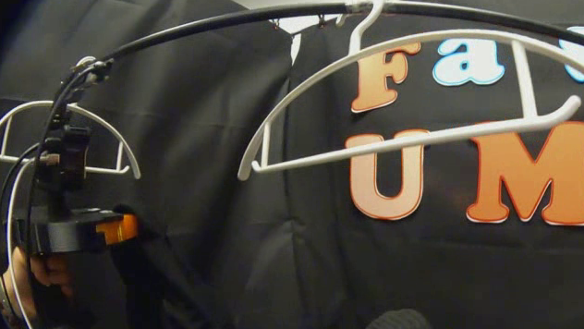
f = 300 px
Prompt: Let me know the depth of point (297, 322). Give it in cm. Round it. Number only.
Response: 102

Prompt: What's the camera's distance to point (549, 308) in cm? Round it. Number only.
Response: 45

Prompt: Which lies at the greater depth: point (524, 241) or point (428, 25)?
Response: point (428, 25)

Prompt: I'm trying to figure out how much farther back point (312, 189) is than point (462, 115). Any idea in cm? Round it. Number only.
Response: 35

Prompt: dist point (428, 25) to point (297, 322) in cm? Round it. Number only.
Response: 137

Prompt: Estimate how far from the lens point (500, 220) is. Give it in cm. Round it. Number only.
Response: 61

